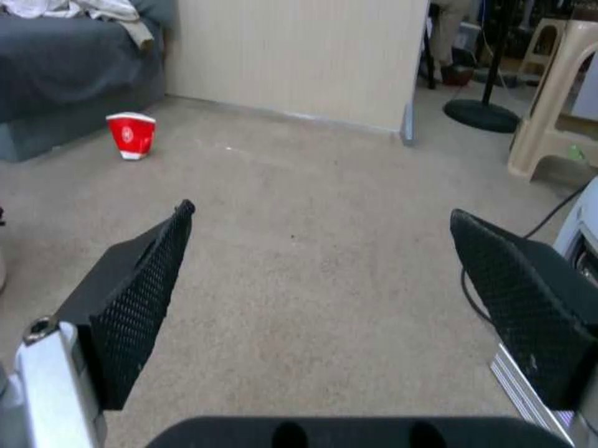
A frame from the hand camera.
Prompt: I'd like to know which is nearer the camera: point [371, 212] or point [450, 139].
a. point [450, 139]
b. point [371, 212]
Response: b

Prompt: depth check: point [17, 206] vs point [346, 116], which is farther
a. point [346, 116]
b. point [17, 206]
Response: a

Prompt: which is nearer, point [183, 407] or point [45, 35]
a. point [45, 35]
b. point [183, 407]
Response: b

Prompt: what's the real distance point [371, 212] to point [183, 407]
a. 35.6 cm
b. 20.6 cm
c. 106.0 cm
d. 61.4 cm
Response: d

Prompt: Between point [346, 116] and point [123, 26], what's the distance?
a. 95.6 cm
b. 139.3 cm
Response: a

